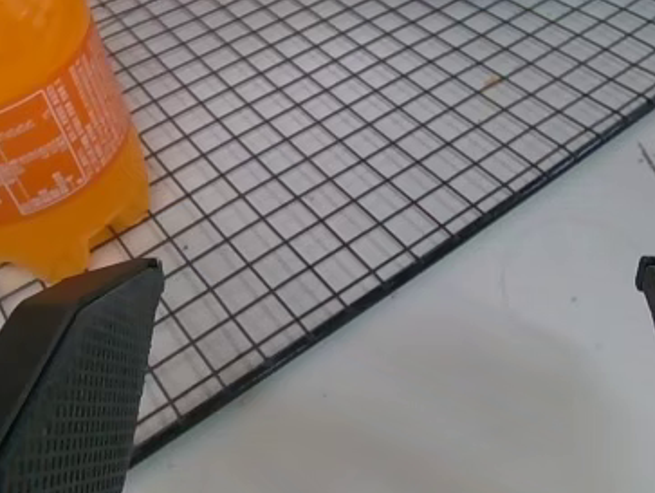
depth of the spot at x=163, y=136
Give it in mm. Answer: around 250 mm
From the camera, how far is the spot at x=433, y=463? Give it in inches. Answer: around 6.6 in
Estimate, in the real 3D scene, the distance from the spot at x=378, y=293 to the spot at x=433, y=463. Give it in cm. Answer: around 4.9 cm
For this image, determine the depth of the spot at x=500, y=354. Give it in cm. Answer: around 18.2 cm
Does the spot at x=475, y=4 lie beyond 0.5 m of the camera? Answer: nope
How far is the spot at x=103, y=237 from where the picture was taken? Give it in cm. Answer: around 21.9 cm
